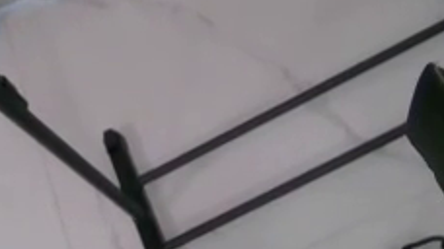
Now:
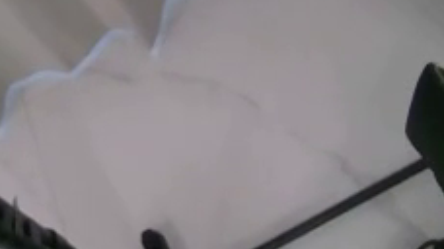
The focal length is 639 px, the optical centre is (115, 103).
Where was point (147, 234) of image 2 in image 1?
[108, 133]
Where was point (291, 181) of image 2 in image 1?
[239, 89]
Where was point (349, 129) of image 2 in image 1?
[293, 43]
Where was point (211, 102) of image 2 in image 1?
[173, 22]
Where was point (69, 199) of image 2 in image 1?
[42, 108]
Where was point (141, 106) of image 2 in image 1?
[111, 27]
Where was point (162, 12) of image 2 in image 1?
out of view
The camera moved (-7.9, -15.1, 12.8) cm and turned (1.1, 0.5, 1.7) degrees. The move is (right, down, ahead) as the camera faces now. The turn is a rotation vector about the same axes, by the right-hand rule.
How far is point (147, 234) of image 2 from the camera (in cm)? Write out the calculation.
Same point in image 1: (108, 133)
Lens distortion: small
With the camera's turn undone = (108, 133) rotated by (-1.1, -0.5, -1.7) degrees = (103, 146)
Shift in y = 146 - 234 = -88 px
Pixels from centre = 146 - 103 = 43 px
Depth = (focal length × move down - pixels from centre × move ahead) / shift = (639 × (-15.1) - 43 × 12.8) / (-88) = (-9648.9 - 550.4) / (-88) = -10199.3 / (-88) = 115.9 cm
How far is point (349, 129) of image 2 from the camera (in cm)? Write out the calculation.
Same point in image 1: (293, 43)
Lens distortion: small
With the camera's turn undone = (293, 43) rotated by (-1.1, -0.5, -1.7) degrees = (285, 50)
Shift in y = 50 - 129 = -79 px
Pixels from centre = 50 - 103 = -53 px
Depth = (focal length × move down - pixels from centre × move ahead) / shift = (639 × (-15.1) - (-53) × 12.8) / (-79) = (-9648.9 - (-678.4)) / (-79) = -8970.5 / (-79) = 113.6 cm
